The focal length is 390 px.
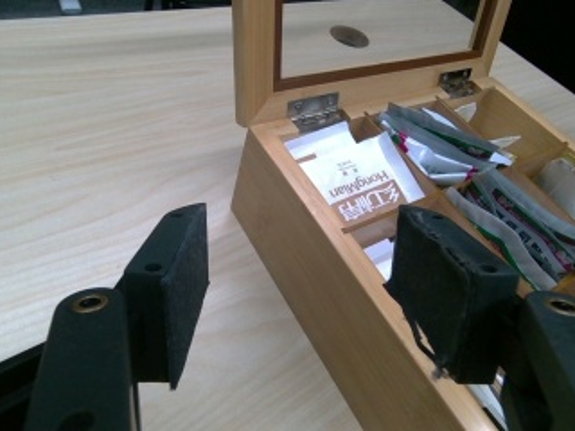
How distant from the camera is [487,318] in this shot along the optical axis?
0.076 metres

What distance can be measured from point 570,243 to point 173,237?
0.737 ft

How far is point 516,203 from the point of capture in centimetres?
22.2

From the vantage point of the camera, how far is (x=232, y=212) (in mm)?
268

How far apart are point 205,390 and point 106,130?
0.202 metres

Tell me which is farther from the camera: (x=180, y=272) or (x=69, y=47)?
(x=69, y=47)

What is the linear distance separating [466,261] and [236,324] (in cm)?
16.6

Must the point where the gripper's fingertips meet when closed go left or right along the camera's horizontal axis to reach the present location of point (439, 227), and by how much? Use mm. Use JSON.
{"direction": "right", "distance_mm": 31}

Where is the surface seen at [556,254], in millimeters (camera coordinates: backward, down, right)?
(-214, 21, 144)

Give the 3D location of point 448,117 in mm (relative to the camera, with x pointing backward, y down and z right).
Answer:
(-275, -68, 111)

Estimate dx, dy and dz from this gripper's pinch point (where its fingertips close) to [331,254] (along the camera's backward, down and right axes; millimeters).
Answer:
(-69, 10, 16)

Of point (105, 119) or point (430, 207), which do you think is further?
point (105, 119)

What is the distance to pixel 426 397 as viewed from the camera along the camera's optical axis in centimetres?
15.5

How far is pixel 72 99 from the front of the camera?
0.299 metres

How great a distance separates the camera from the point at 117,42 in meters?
0.358

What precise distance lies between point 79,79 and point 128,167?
0.108 metres

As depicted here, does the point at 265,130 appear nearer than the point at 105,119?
Yes

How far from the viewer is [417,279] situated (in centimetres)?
9.3

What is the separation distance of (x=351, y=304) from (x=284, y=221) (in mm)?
57

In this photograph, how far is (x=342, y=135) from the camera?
23.7 centimetres

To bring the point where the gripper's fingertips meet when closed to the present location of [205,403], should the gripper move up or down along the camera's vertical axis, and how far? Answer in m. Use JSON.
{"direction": "down", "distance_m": 0.087}

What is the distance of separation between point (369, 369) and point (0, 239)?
0.214m

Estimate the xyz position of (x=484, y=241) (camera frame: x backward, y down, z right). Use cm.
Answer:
(-20.6, 1.4, 10.2)

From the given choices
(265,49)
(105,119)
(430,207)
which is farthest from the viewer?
(105,119)

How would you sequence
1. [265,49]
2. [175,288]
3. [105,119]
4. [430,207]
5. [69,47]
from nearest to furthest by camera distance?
1. [175,288]
2. [265,49]
3. [430,207]
4. [105,119]
5. [69,47]

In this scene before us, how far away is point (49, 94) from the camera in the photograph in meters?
0.296

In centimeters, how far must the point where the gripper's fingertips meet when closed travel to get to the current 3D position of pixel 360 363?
10.2
